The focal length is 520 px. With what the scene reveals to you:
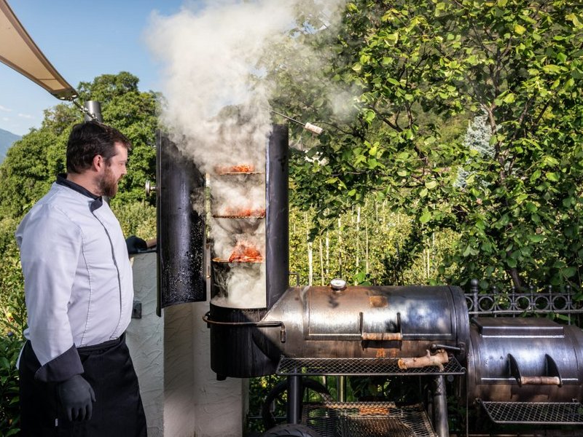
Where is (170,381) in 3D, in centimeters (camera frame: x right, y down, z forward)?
(-87, 118, 377)

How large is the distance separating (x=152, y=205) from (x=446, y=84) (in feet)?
94.7

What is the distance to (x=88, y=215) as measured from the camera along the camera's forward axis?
2.50 m

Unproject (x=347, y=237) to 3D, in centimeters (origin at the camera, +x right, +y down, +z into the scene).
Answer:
(88, 30, 801)

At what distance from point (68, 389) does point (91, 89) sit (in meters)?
39.9

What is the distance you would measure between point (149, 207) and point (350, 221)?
62.4 ft

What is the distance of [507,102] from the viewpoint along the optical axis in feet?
12.8

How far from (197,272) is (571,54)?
327 cm

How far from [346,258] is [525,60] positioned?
14.5 feet

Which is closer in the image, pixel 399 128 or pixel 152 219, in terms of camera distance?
pixel 399 128

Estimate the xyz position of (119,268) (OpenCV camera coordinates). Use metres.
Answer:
(-0.86, 0.25, 2.61)

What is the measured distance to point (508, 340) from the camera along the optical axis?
340 centimetres

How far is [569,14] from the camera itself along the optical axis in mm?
3960

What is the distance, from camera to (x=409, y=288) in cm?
361

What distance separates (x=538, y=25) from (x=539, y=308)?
234cm

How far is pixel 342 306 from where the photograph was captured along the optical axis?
136 inches

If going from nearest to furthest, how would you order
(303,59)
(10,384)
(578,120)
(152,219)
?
(10,384), (578,120), (303,59), (152,219)

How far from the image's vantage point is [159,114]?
373 cm

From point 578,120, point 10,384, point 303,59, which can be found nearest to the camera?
point 10,384

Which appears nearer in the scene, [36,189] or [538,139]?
[538,139]

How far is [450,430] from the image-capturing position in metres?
4.43

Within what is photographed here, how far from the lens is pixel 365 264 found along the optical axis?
7.75m

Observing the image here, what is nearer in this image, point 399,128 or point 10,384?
point 10,384
